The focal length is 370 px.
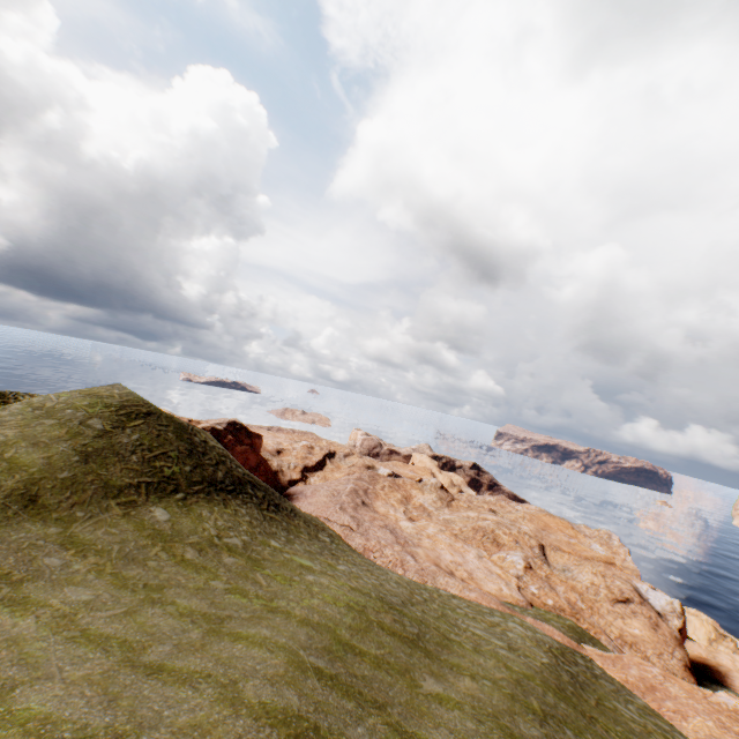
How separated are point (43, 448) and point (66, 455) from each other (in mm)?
1095

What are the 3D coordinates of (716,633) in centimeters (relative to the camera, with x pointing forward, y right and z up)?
(4912, 4613, -3508)

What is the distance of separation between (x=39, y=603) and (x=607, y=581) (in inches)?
1785

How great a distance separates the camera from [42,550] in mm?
14273

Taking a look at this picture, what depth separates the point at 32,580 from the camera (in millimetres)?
12594

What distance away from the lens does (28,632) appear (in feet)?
31.7

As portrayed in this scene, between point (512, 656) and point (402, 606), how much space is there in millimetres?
5635

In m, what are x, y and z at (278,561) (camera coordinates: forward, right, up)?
(20.14, -4.94, -10.48)

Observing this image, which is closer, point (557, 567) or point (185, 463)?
point (185, 463)

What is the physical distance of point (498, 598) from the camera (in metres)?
30.4

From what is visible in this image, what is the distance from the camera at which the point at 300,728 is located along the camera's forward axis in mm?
7504

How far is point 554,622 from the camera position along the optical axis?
28.8 meters

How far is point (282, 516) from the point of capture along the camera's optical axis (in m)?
28.0

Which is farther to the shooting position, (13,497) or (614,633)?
(614,633)

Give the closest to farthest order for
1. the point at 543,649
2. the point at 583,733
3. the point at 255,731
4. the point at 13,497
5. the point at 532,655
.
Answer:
the point at 255,731 → the point at 583,733 → the point at 13,497 → the point at 532,655 → the point at 543,649

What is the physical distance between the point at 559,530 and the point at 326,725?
54.8 m

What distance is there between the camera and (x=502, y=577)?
34.4m

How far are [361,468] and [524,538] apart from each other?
1097 inches

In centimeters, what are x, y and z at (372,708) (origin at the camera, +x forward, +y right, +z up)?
(988, 8, -906)

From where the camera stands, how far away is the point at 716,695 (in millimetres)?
20797

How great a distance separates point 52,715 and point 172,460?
18.4 metres

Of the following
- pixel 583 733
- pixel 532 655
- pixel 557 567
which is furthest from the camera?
pixel 557 567

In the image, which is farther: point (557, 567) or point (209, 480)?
point (557, 567)
